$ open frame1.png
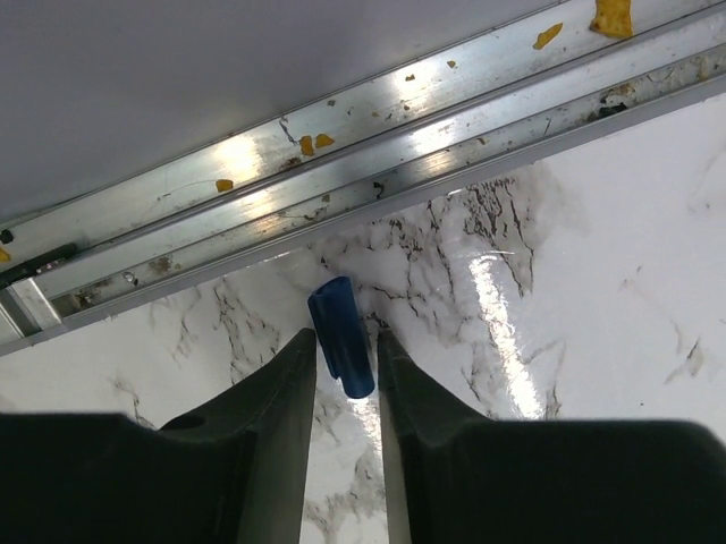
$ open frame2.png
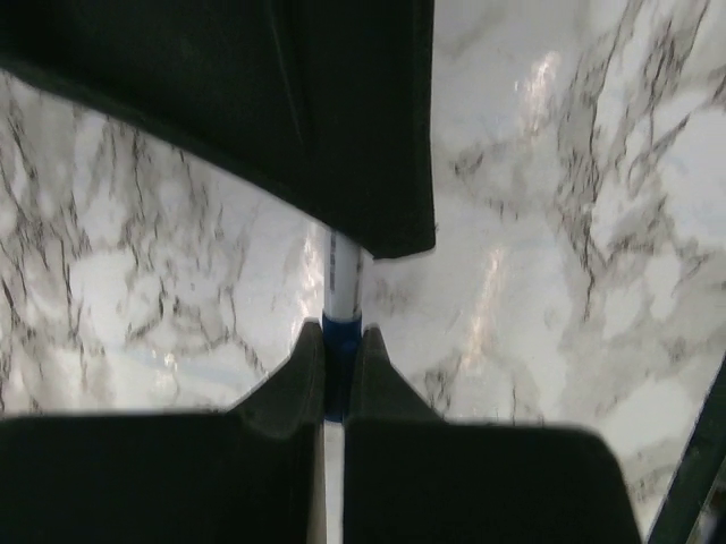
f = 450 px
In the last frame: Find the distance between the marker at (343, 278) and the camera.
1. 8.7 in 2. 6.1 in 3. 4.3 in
3.

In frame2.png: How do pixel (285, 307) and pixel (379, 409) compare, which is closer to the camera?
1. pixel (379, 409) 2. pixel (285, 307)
1.

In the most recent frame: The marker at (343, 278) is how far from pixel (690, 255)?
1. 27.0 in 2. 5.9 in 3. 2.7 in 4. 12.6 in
2.

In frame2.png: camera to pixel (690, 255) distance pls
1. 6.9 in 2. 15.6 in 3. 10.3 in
1.

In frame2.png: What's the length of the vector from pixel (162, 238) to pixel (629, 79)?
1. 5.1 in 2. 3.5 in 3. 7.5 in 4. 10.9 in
3.

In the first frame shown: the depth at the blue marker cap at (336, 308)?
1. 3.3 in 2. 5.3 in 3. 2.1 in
2.

